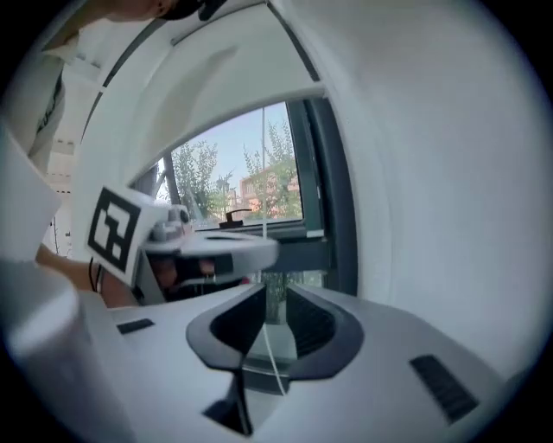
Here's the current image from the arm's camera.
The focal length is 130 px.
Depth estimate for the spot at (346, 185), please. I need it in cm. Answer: approximately 19.0 cm
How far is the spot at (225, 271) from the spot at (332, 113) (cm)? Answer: approximately 29.0 cm
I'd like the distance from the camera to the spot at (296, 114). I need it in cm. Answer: approximately 23.8 cm
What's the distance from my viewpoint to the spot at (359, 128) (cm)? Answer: approximately 12.3 cm
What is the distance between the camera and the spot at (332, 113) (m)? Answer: approximately 0.188 m
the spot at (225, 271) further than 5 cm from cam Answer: yes
